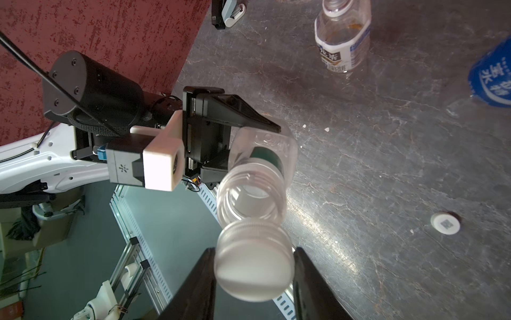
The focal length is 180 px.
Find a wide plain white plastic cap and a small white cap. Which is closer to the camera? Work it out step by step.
Wide plain white plastic cap: pixel (254, 261), depth ≈ 8.1 cm
Small white cap: pixel (444, 221), depth ≈ 27.8 cm
Compare the depths: 8.1 < 27.8
Closer: wide plain white plastic cap
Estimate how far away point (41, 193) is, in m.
0.324
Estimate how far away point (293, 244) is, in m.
0.411
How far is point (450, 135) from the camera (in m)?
0.284
